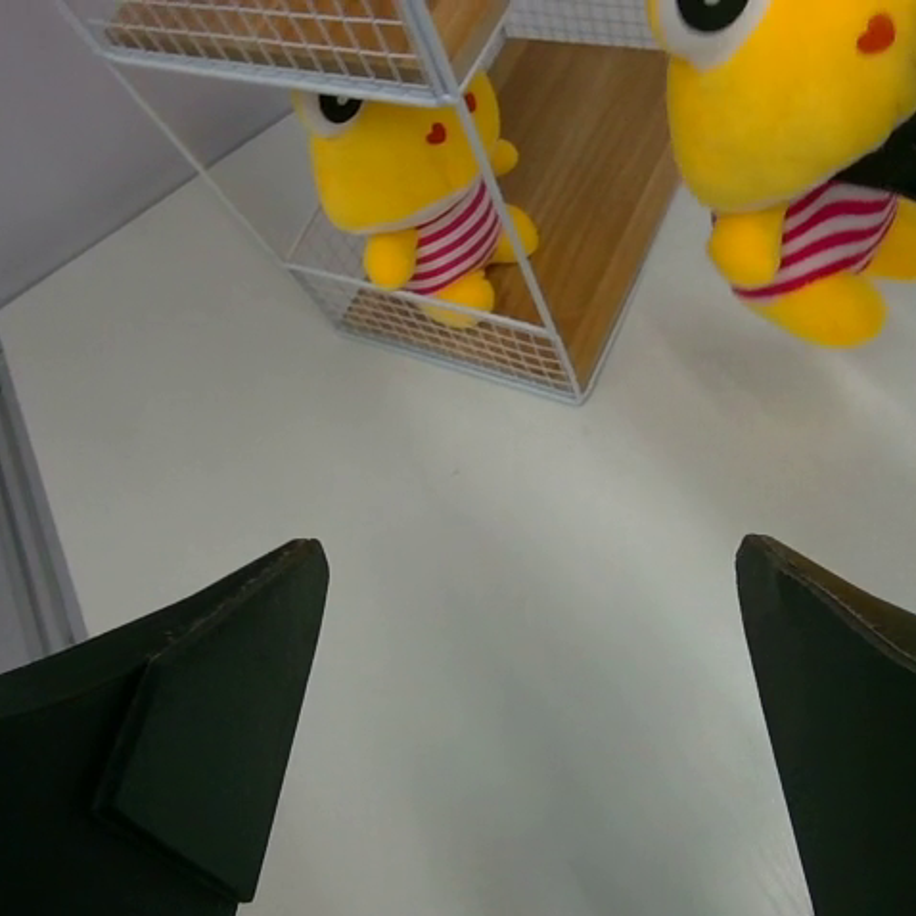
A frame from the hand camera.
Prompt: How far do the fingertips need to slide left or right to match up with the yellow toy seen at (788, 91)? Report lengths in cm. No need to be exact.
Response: 8 cm to the right

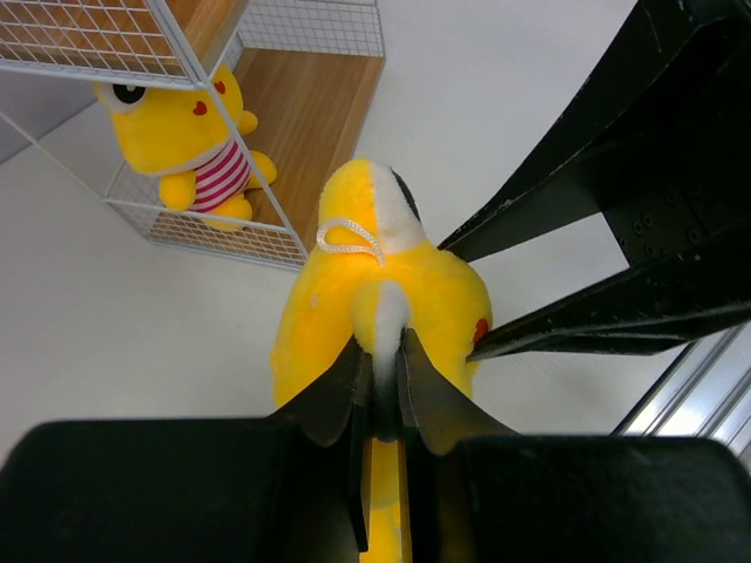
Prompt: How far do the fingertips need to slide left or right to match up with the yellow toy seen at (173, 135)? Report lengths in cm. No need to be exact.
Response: 17 cm to the left

